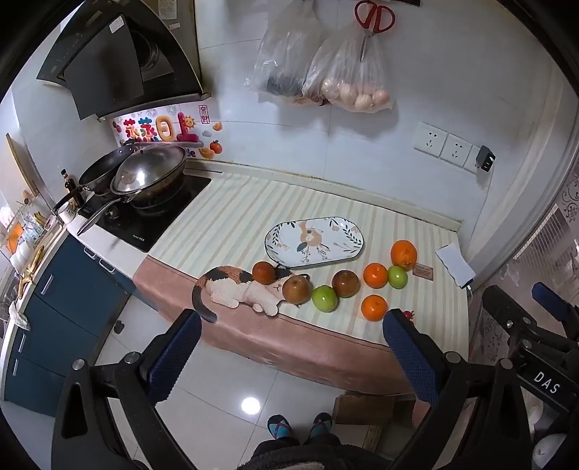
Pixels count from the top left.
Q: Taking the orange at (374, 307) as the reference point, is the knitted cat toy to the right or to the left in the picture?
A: left
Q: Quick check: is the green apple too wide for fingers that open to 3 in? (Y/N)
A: N
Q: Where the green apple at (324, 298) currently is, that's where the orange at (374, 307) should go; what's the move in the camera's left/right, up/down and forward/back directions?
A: left 4.5 in / up 0.9 in / forward 0.7 in
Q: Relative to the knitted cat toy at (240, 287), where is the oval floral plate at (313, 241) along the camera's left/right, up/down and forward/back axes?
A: right 7.6 in / up 4.6 in / forward 3.4 in
